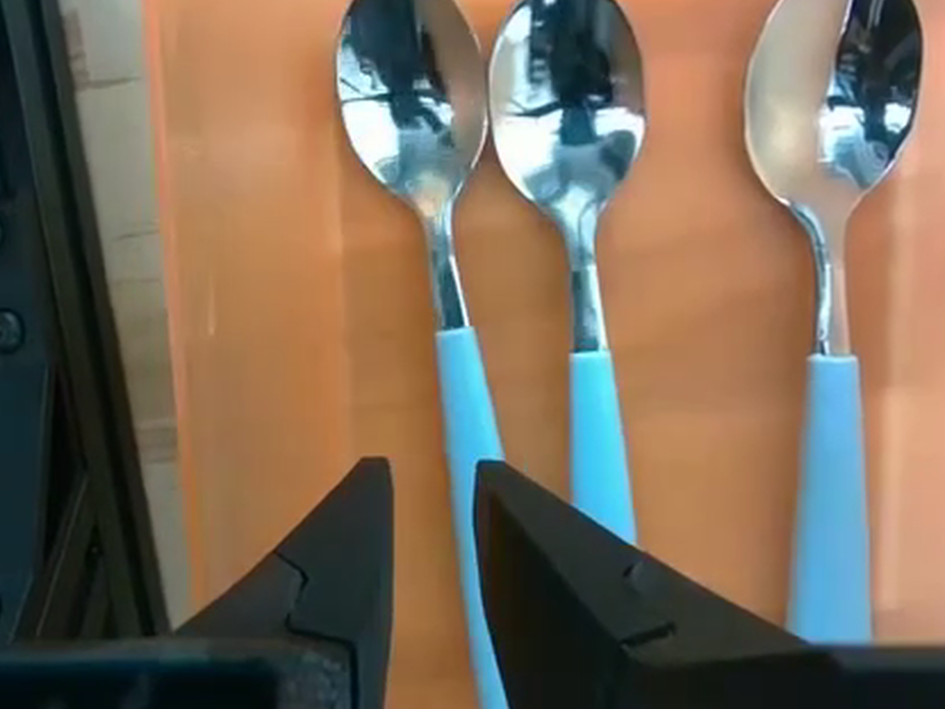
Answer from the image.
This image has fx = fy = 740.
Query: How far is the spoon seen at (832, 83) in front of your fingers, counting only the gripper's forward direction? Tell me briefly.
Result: Looks like 0.044 meters.
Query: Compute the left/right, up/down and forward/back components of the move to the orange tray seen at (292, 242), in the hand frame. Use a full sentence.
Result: Travel 0.026 meters to the left, 0.026 meters up and 0.056 meters forward.
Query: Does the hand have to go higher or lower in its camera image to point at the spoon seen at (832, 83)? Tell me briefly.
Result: Up, toward the spoon seen at (832, 83).
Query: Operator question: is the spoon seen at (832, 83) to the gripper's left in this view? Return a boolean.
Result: false
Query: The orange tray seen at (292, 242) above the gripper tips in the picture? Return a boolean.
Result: True.
